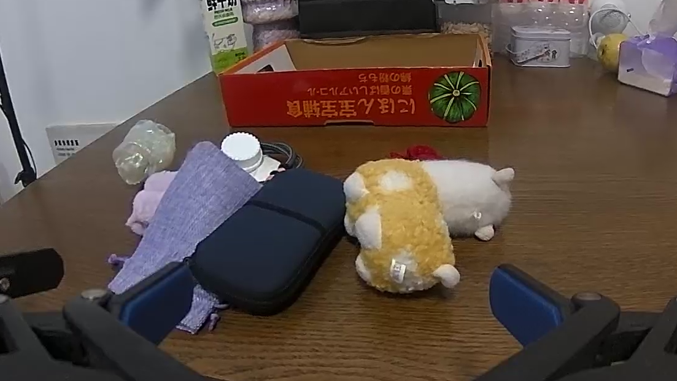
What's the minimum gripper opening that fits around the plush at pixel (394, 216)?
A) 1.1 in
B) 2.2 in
B

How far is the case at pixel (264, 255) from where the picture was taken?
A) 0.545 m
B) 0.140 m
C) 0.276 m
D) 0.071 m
C

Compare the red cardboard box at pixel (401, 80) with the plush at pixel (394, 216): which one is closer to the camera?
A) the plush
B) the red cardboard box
A

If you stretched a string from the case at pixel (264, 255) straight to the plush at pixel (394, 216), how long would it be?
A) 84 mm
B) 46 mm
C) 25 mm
A

